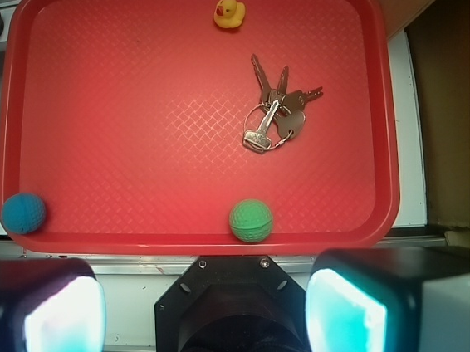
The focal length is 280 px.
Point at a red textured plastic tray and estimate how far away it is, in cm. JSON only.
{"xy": [193, 242], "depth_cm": 27.0}
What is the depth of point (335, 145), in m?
0.286
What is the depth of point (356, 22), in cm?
29.3
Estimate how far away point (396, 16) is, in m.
0.263
